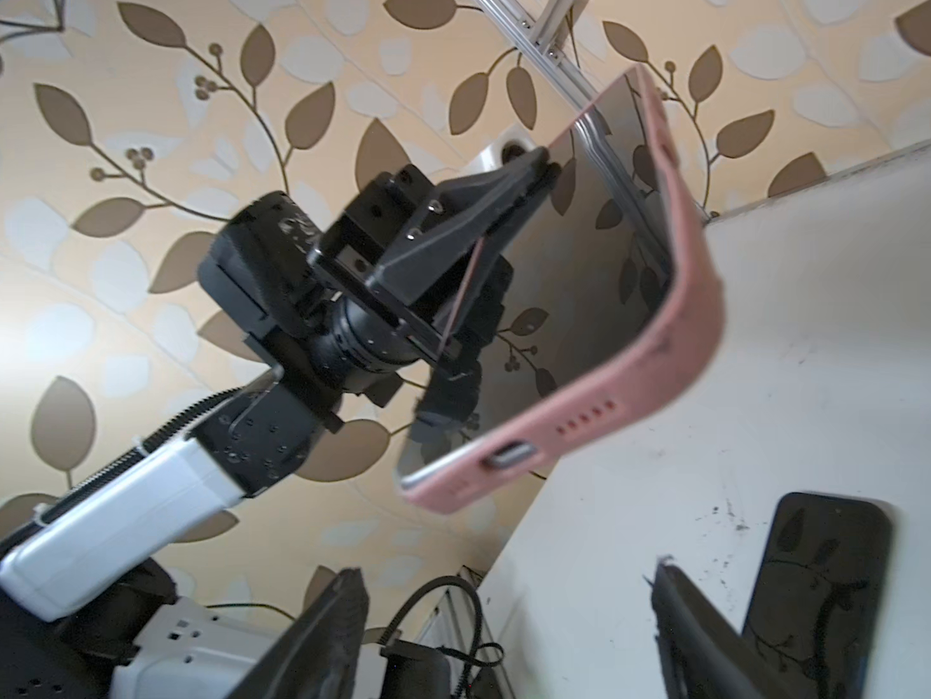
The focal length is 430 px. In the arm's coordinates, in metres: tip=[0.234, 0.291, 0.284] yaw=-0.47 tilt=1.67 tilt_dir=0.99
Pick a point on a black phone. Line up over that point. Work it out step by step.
Black phone: pixel (821, 591)
Spot straight below the gripper: below the picture
Error right in the picture ≈ 0.023 m
Error up in the picture ≈ 0.149 m
Picture right, in the arm's axes = (cos(yaw), sin(yaw)) = (cos(-0.47), sin(-0.47)) = (0.892, -0.453)
Picture up, in the arm's axes = (-sin(yaw), cos(yaw)) = (0.453, 0.892)
Move = error right × picture right + error up × picture up = 0.023 × (0.892, -0.453) + 0.149 × (0.453, 0.892) = (0.088, 0.122) m
New position = tip + move = (0.234, 0.291) + (0.088, 0.122) = (0.322, 0.413) m
Length of the move = √(0.088² + 0.122²) = 0.150 m
Already lined up (within 0.02 m)? 0.150 ≥ 0.02, so no
